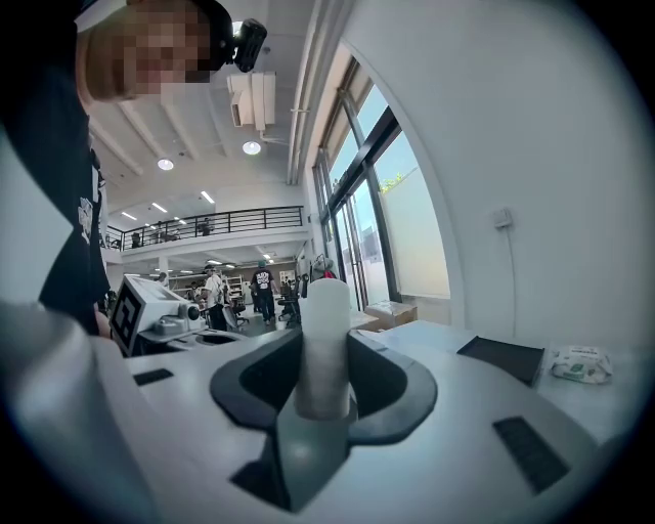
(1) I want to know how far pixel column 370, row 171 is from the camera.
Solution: about 191.5cm
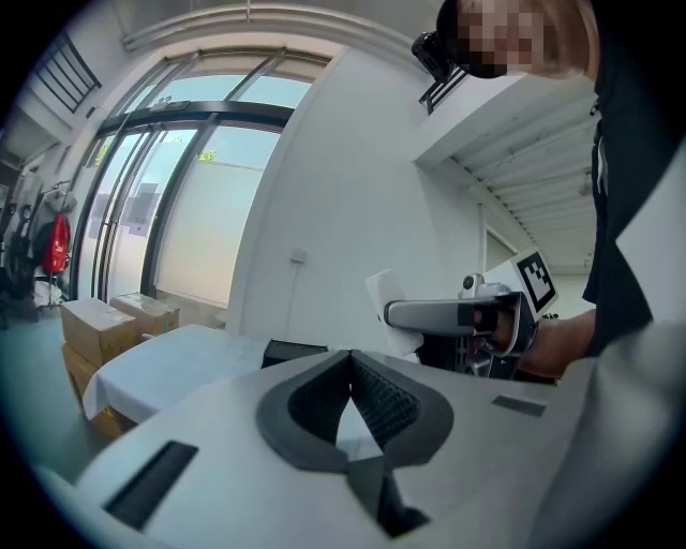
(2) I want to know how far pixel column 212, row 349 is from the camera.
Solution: about 52.3cm
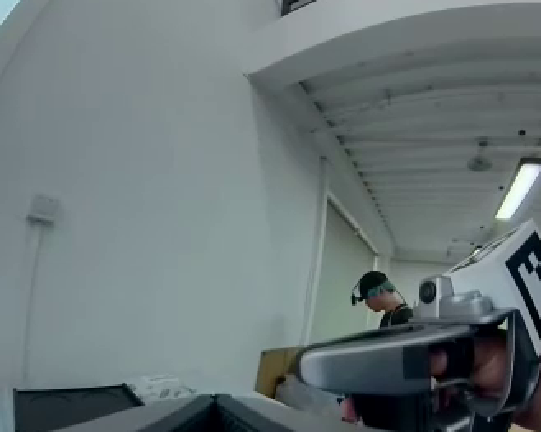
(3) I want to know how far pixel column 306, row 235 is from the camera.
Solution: about 203.4cm
